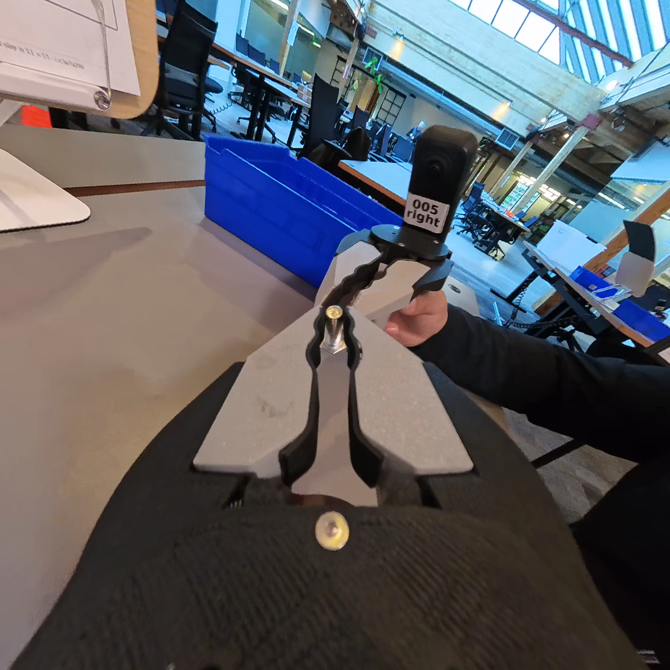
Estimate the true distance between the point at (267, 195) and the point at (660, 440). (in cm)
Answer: around 53.2 cm
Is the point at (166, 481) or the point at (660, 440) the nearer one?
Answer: the point at (166, 481)
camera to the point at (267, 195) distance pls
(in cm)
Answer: around 35.2 cm
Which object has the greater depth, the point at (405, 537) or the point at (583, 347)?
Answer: the point at (583, 347)
